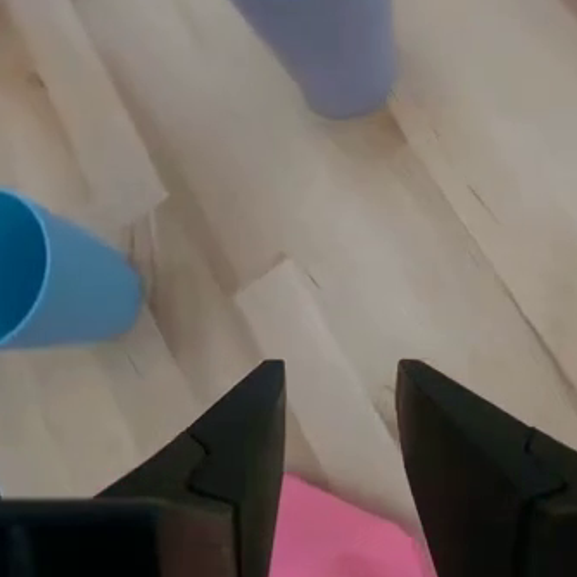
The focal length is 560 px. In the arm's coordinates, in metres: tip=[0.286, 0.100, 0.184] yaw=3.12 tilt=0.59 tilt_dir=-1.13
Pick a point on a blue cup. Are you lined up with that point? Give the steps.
Blue cup: pixel (18, 291)
Spot straight below the gripper: (423, 380)
Offset right in the image ~ -0.225 m
Offset up in the image ~ 0.050 m
Image right, in the arm's axes = (cos(yaw), sin(yaw)) = (cos(3.12), sin(3.12)) = (-1.000, 0.022)
Image up, in the arm's axes = (-sin(yaw), cos(yaw)) = (-0.022, -1.000)
Move = offset right * image right + offset up * image up = -0.225 * (-1.000, 0.022) + 0.050 * (-0.022, -1.000) = (0.224, -0.055) m
New position = tip + move = (0.286, 0.100) + (0.224, -0.055) = (0.510, 0.045) m
Length of the move = sqrt(0.224**2 + (-0.055)**2) = 0.231 m
Lined up (within 0.02 m)? 0.231 >= 0.02, so no
